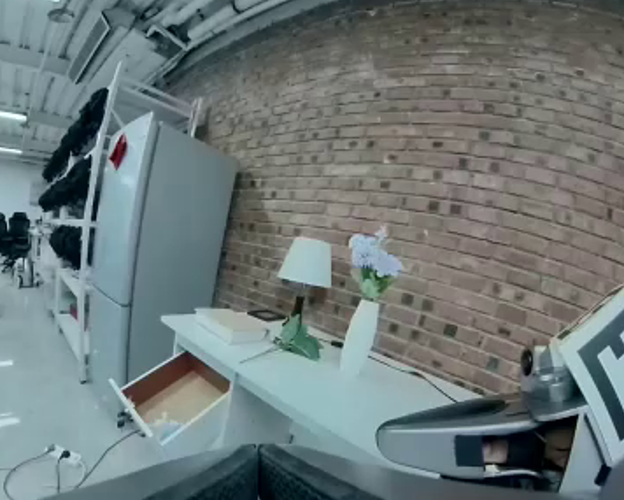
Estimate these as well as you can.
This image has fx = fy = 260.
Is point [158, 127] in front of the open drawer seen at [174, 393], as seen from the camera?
nope
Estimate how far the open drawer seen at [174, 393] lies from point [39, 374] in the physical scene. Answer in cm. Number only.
129.8
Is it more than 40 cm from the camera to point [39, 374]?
yep
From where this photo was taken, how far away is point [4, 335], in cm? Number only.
117.8
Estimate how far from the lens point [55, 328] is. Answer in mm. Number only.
1617
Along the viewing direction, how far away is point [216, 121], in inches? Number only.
68.4
